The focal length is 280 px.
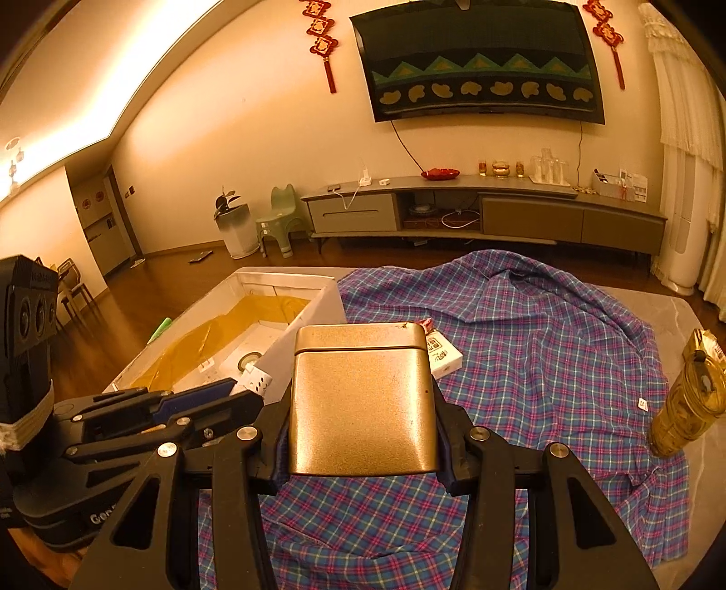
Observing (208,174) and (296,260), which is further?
(208,174)

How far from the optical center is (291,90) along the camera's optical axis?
156.8 cm

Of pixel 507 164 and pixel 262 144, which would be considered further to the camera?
pixel 262 144

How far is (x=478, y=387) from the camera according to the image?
1.051 feet

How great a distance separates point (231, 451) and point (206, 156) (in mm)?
3072

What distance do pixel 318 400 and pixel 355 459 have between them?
0.069 feet

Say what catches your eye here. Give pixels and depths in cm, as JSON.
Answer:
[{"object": "gold tin", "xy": [360, 400], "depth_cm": 7.9}]

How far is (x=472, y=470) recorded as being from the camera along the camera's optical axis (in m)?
0.062

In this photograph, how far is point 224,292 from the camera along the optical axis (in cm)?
45.2

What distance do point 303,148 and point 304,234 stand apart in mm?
714

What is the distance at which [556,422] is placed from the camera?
0.767ft

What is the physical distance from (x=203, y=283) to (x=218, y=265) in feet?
1.135

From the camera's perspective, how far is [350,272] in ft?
2.143

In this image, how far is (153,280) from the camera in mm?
2603

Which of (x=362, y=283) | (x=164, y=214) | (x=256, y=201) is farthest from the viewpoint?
(x=164, y=214)

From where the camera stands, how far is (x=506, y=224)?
126.5 centimetres

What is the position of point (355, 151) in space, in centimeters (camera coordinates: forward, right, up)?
(171.2, -5.3, 107.1)

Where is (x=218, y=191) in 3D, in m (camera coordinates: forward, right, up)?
(2.413, -1.490, 1.187)
